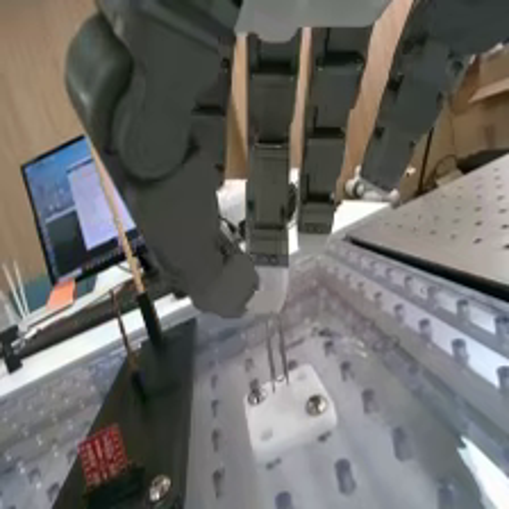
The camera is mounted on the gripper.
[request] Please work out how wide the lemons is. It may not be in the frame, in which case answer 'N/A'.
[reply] N/A
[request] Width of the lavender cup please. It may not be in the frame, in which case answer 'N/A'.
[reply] N/A
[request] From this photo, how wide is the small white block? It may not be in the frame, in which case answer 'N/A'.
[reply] 0.039 meters
